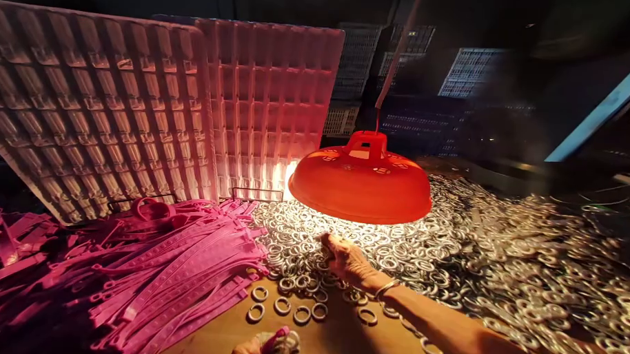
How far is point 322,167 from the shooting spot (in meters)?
0.392

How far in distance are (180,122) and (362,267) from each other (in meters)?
0.569

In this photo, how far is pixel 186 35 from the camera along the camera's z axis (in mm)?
330

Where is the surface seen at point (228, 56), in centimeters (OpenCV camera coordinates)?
(-17.2, -32.3, 38.8)

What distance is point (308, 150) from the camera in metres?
0.580

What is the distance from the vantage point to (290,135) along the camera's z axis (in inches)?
20.99

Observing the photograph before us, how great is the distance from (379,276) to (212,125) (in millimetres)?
565

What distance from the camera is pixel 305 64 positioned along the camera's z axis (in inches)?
17.51

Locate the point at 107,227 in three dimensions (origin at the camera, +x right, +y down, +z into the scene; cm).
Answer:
(-53.3, 17.4, 47.9)

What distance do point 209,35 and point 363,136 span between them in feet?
1.267

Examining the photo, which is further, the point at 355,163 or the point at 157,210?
the point at 157,210

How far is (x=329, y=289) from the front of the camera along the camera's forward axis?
0.451 m

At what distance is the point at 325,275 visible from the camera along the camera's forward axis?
47.1 cm

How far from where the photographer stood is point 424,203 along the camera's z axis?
43.6cm

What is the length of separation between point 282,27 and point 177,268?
0.627 meters

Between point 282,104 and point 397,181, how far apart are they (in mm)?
326

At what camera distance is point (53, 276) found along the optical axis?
1.020 ft

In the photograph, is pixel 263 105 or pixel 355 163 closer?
pixel 355 163

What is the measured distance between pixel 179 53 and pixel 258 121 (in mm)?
226

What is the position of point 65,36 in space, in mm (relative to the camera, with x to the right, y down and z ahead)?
(-362, -274, 238)

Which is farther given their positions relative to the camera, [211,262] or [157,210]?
[157,210]
